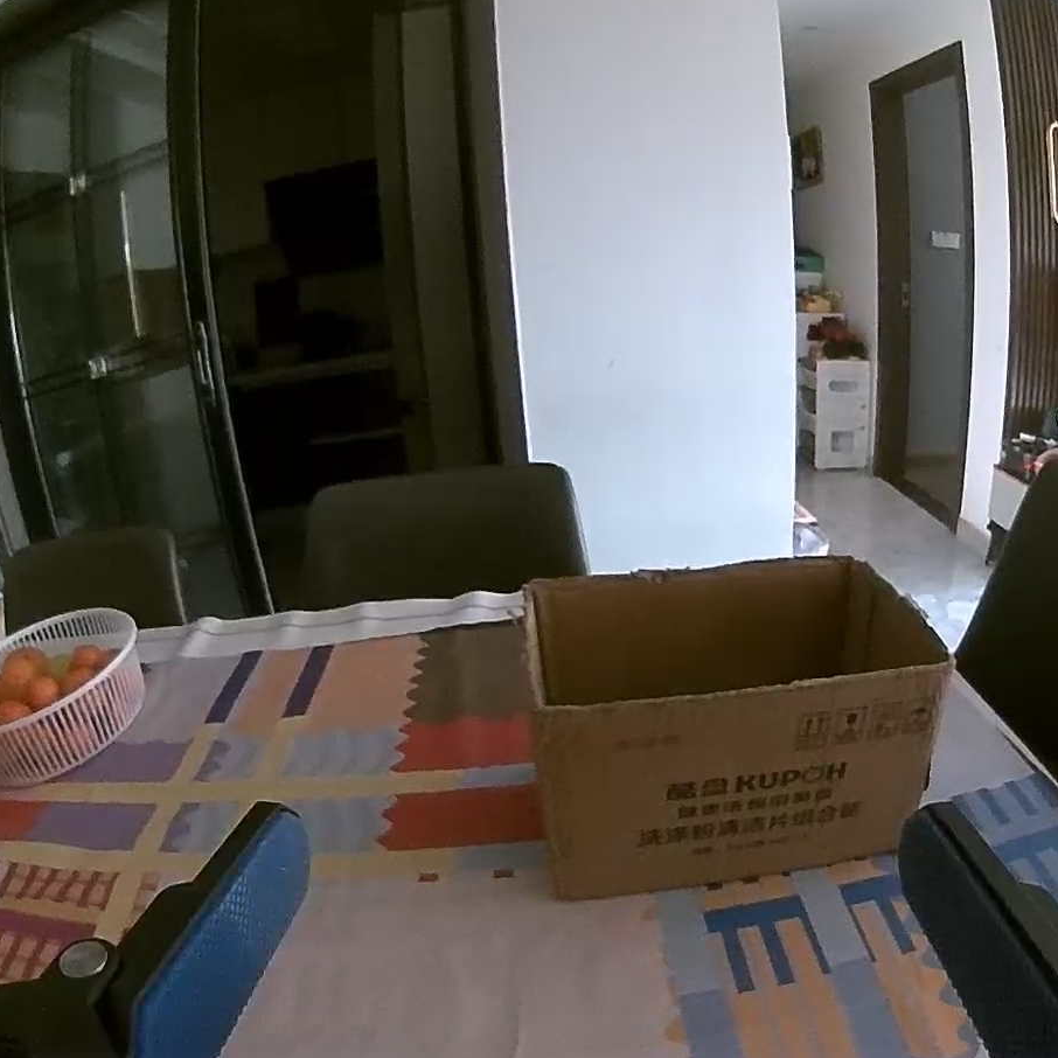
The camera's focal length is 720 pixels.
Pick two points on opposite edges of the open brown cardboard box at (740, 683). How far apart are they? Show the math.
True span ≈ 20.6 cm
Opposite edges: (730, 564), (757, 879)
Apparent span = sqrt((757 - 730)^2 + (879 - 564)^2) = 316 px
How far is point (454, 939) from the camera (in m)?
0.39
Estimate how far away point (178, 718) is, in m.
0.61
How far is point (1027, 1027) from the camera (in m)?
0.07
